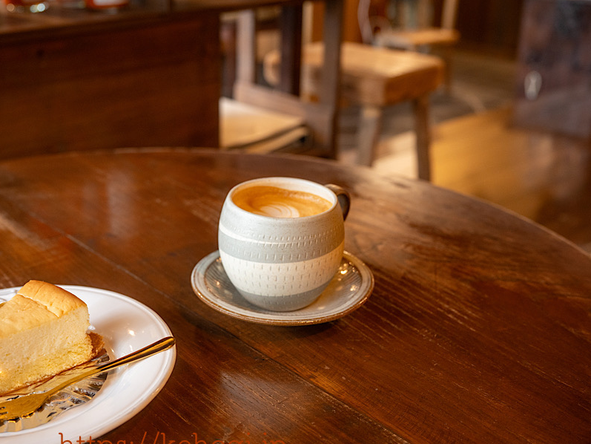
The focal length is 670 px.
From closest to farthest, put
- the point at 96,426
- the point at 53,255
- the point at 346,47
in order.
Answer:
the point at 96,426, the point at 53,255, the point at 346,47

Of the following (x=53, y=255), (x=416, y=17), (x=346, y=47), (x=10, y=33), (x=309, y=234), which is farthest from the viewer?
(x=416, y=17)

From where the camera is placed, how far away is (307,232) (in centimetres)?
63

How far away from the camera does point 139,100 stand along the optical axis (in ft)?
5.91

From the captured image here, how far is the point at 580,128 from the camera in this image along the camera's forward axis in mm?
3711

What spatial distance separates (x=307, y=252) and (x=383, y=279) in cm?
16

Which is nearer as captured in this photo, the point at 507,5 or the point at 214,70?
the point at 214,70

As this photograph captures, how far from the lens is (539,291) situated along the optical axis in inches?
29.7

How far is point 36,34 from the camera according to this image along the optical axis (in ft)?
4.85

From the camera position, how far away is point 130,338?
0.61 meters

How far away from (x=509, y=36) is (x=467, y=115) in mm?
2117

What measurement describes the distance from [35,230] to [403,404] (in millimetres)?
539

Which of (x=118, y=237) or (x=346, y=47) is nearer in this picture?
(x=118, y=237)

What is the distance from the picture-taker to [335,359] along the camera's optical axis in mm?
622

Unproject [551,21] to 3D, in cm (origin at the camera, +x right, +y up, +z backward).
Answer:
(142, 111, -371)

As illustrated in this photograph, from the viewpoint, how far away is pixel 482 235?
0.88 metres

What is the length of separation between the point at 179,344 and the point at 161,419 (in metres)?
0.10

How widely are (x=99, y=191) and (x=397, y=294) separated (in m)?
0.49

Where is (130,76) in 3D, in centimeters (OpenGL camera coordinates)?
(-44, 38, -176)

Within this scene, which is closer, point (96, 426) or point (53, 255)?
point (96, 426)

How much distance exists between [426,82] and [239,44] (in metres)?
0.73

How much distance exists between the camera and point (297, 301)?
659mm

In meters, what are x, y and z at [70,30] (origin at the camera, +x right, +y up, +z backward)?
(-0.52, 0.44, -1.54)
